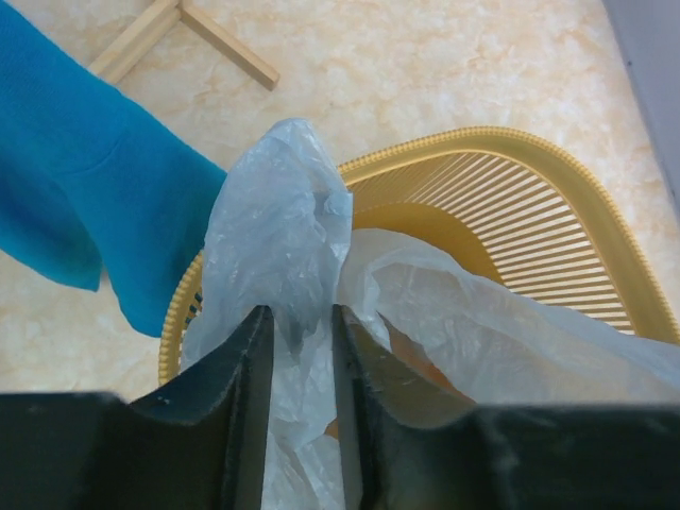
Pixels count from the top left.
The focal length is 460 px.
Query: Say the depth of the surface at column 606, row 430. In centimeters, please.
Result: 3
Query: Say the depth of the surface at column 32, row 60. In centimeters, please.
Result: 9
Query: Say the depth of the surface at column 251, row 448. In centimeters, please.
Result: 9
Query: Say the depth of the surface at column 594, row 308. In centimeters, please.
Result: 28
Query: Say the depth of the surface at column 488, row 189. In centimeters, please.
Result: 29
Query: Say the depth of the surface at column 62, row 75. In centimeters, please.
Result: 10
